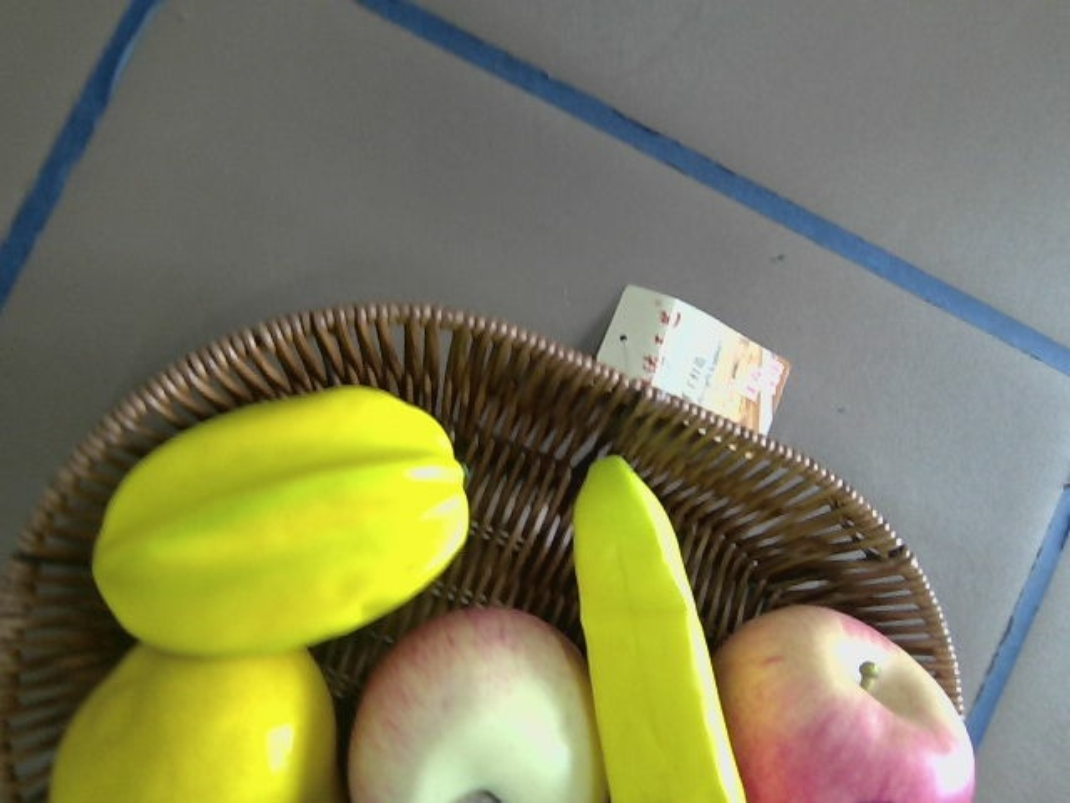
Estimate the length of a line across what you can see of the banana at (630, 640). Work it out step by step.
Real size ≈ 3.3 cm
Edge pixels: (588, 651), (700, 623)
Apparent size = √((700 - 588)² + (651 - 623)²) = 115 px
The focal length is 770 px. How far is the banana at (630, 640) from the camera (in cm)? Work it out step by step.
Distance = focal length · real size / apparent size = 770 · 3.3 / 115 = 22.1 cm
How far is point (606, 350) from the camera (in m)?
0.28
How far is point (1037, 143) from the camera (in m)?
0.31
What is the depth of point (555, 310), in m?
0.28
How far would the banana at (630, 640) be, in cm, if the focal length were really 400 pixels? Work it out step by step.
Distance = focal length · real size / apparent size = 400 · 3.3 / 115 = 11.5 cm
